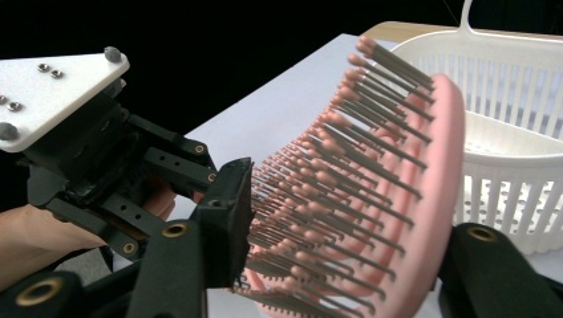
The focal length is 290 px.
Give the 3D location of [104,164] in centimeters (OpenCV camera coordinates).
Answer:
(-10.2, 0.3, 16.5)

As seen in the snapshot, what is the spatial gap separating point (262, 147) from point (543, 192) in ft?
0.943

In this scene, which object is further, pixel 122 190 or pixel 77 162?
pixel 122 190

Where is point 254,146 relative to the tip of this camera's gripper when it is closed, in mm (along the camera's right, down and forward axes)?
(-45, -27, 282)

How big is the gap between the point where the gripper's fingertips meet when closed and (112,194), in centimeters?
11.6

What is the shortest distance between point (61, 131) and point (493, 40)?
0.874 feet

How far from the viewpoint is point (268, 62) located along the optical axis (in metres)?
1.069

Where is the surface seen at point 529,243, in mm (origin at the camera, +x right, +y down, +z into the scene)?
(153, 51, 175)

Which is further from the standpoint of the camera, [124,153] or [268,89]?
[268,89]

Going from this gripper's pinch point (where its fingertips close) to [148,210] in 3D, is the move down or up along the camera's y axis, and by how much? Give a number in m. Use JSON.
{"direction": "down", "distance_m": 0.026}

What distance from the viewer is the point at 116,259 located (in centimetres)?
33.0

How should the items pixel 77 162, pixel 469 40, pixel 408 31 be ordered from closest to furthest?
pixel 77 162, pixel 469 40, pixel 408 31

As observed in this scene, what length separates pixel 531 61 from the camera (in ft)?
0.610

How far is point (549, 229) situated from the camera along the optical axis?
0.544ft

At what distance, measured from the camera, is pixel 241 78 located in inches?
41.44

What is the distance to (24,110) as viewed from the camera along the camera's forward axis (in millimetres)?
116

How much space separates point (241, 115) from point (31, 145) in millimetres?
349

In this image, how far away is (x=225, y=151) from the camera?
41.1cm

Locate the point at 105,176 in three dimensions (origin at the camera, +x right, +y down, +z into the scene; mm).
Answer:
(-99, 10, 162)

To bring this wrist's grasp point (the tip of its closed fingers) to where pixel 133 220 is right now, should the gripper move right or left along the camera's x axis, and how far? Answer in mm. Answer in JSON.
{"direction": "left", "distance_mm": 88}

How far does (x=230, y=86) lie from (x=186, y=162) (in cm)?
92.0

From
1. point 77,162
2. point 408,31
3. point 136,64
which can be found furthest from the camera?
point 136,64

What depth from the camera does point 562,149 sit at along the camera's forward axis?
0.652 ft

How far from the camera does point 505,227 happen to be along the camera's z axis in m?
0.166

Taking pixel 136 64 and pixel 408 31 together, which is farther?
pixel 136 64

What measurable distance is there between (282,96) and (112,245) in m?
0.360

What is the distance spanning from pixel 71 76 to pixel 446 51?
0.826 ft
